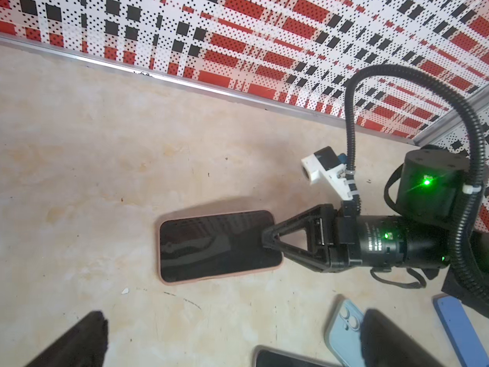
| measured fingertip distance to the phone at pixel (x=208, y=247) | 245 millimetres |
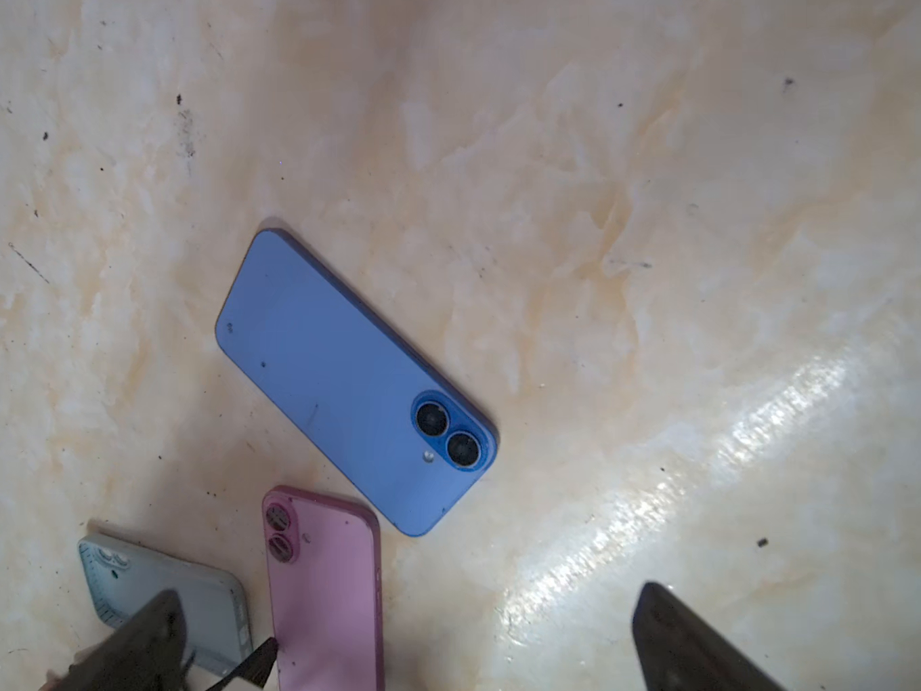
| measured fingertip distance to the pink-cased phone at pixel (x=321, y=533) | 157 millimetres |
